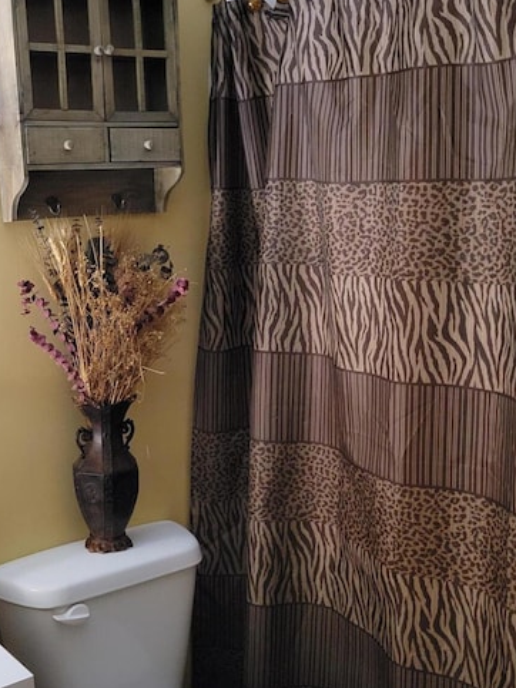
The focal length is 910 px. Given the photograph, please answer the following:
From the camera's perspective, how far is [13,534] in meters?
1.90

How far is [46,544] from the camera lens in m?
1.96

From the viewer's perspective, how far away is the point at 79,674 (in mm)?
1812

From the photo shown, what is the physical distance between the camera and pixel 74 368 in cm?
185

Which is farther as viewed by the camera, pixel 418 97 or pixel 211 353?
pixel 211 353

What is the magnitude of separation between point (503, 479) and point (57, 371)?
3.05ft

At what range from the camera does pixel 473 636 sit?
1.76 metres

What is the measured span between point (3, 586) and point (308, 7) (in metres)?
1.33

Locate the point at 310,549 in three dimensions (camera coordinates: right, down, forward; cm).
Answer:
(12, 47, 207)

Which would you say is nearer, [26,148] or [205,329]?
[26,148]

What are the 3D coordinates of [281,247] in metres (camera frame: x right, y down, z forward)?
(0.05, -0.21, 1.99)

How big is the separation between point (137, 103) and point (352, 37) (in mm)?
449

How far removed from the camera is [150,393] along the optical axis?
2091 millimetres

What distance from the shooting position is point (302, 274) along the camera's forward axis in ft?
6.48

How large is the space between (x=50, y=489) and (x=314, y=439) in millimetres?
590

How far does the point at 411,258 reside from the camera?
69.4 inches

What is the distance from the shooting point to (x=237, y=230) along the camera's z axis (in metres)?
2.12

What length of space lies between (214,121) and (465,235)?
2.25 ft

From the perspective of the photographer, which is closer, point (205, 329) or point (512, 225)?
point (512, 225)

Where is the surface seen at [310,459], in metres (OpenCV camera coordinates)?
(0.11, 0.26, 2.04)

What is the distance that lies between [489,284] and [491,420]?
0.25 meters
